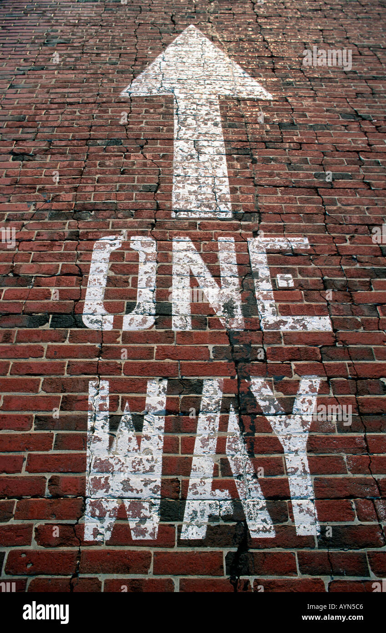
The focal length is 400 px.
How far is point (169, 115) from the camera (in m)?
2.329
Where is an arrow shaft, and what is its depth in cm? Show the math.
Pixel: (199, 159)
Endpoints: (195, 95), (202, 216)
Size in pixels = sqrt((202 - 195)^2 + (216 - 95)^2) = 121 px
Real size ≈ 66.7 cm
Depth = focal length * real size / size in pixels = 400 * 66.7 / 121 = 220.5 cm
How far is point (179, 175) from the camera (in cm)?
213.5
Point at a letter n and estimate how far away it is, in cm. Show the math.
Pixel: (206, 283)
Endpoints: (185, 237), (226, 328)
Size in pixels = sqrt((226 - 185)^2 + (328 - 237)^2) = 100 px
Real size ≈ 46.9 cm
Depth = focal length * real size / size in pixels = 400 * 46.9 / 100 = 187.6 cm
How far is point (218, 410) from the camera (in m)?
1.661
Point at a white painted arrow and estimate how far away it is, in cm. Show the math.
Pixel: (197, 118)
Endpoints: (191, 24), (205, 216)
Size in pixels = sqrt((205 - 191)^2 + (216 - 24)^2) = 193 px
Real size ≈ 114.0 cm
Depth = focal length * real size / size in pixels = 400 * 114.0 / 193 = 236.3 cm
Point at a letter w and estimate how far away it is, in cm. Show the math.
Pixel: (123, 464)
Endpoints: (107, 538), (149, 380)
Size in pixels = sqrt((149 - 107)^2 + (538 - 380)^2) = 163 px
Real size ≈ 64.5 cm
Depth = focal length * real size / size in pixels = 400 * 64.5 / 163 = 158.3 cm
